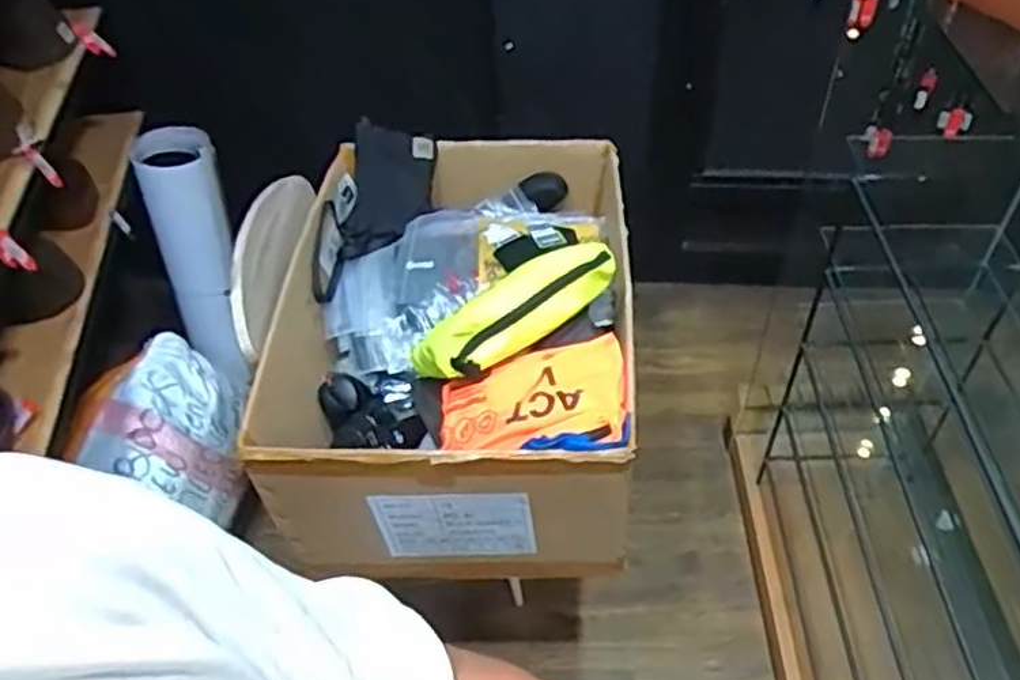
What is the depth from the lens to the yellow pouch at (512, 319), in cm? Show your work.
Edge pixels: (417, 377), (610, 250)
Physical size parallel to the image plane ≈ 33.3 cm
Size in pixels = √((610 - 417)² + (377 - 250)²) = 231 px
Focal length ≈ 800 px
Distance = focal length · physical size / size in pixels = 800 · 33.3 / 231 = 115.3 cm
